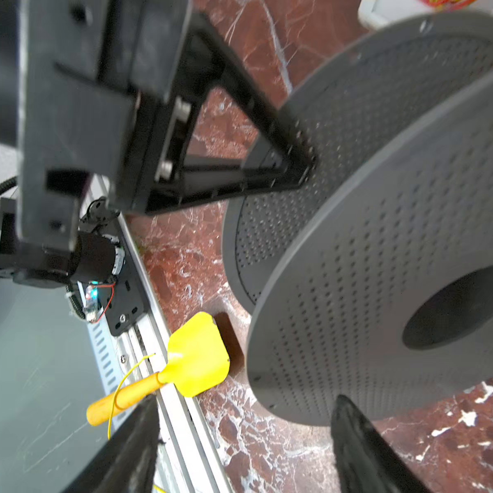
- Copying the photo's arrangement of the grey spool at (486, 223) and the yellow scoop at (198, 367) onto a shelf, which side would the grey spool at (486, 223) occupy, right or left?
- Right
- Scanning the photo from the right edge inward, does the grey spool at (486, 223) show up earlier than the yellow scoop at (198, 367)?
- Yes
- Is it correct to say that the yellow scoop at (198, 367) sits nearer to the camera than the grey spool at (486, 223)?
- No
